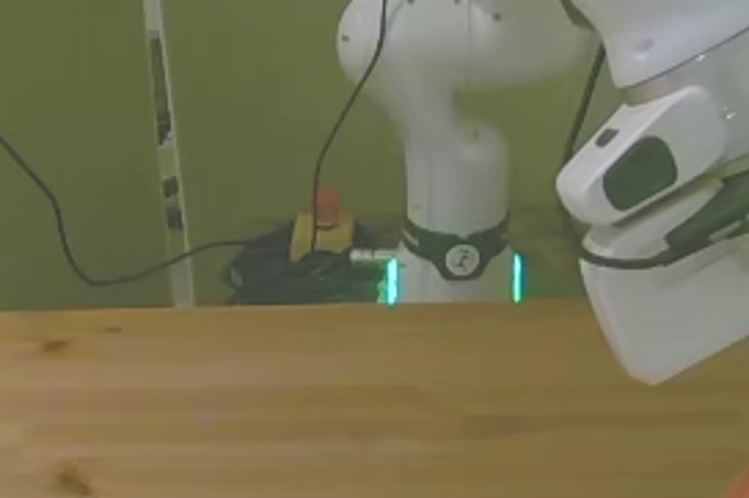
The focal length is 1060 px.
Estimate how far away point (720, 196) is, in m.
0.460
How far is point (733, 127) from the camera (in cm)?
43.2
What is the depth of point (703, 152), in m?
0.438
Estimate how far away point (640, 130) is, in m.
0.447
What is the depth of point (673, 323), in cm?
47.8
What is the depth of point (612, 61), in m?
0.460
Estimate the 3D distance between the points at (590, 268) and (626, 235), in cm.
2.1
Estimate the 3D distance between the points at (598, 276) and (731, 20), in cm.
11.4
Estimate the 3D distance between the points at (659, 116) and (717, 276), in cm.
7.9
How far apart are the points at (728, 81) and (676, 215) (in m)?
0.059
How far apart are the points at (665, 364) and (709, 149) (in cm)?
9.9
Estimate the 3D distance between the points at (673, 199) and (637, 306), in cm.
5.0
